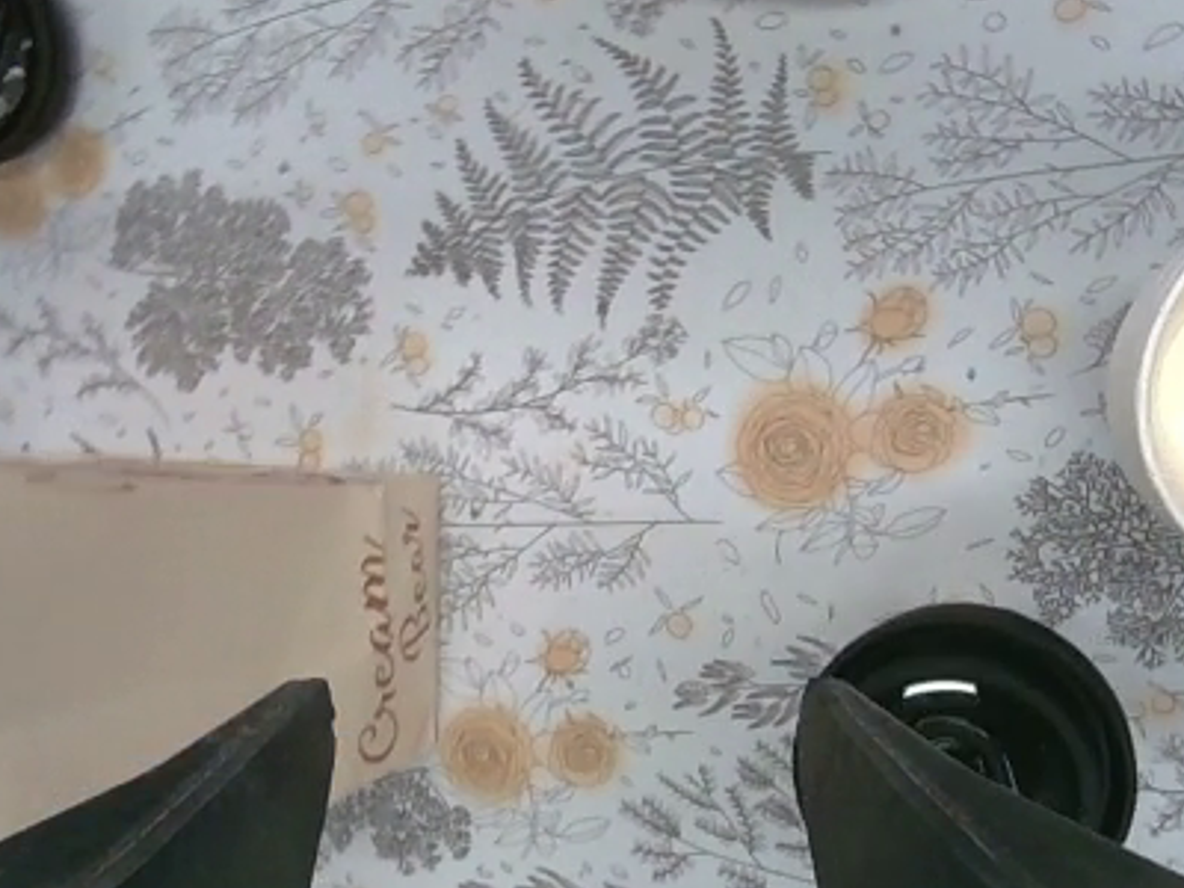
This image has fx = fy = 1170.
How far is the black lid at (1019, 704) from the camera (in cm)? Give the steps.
True size ≈ 7.2 cm
Edge pixels: (881, 625), (1136, 771)
Apparent size = sqrt((1136 - 881)^2 + (771 - 625)^2) = 294 px
Depth = focal length * true size / apparent size = 1170 * 7.2 / 294 = 28.7 cm
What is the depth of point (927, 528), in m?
0.40
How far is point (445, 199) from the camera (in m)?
0.44
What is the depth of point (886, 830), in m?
0.11
